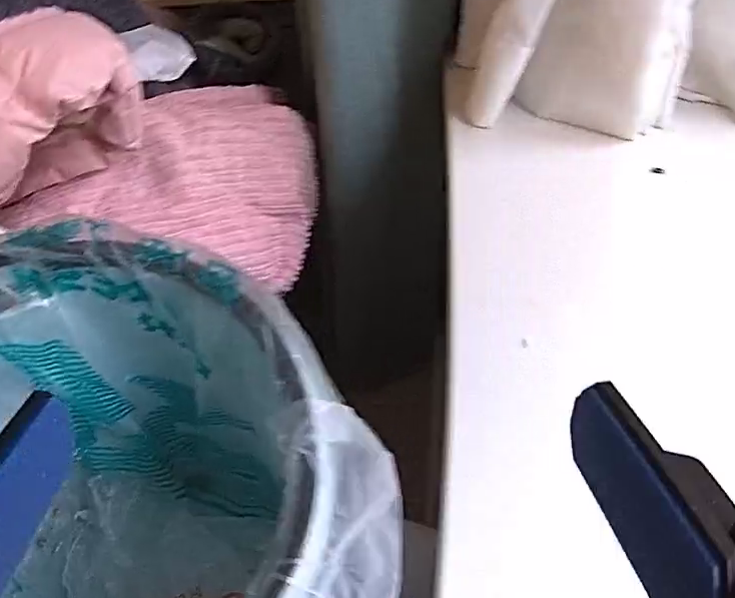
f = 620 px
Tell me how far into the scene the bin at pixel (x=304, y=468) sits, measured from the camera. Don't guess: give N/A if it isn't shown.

~22.0 centimeters

